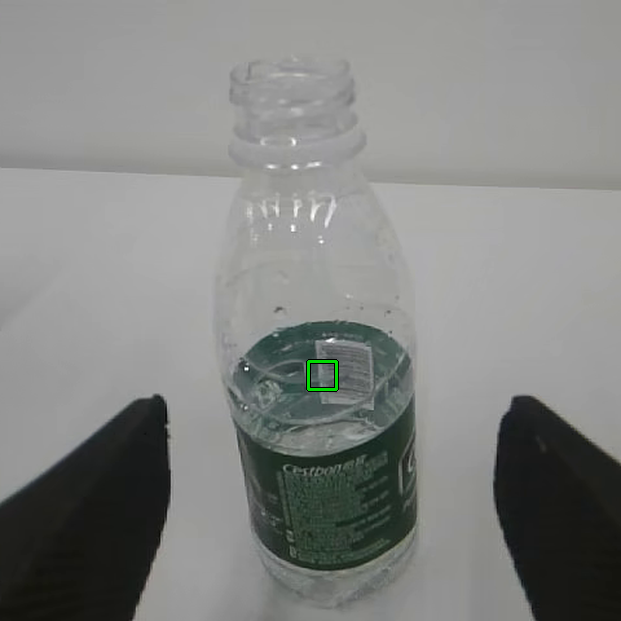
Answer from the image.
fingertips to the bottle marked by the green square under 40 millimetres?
No

